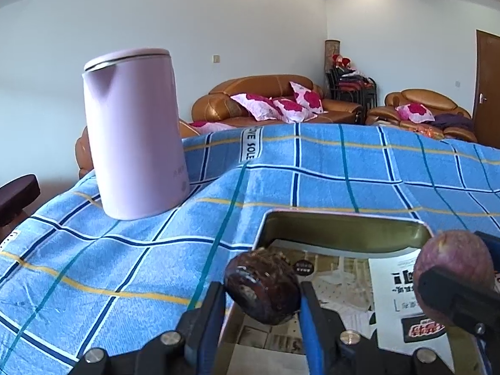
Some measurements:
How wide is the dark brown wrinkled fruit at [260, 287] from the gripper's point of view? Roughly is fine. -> Approximately 4 cm.
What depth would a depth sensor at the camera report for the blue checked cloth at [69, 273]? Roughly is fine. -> Approximately 21 cm.
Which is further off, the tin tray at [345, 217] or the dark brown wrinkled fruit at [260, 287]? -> Probably the tin tray.
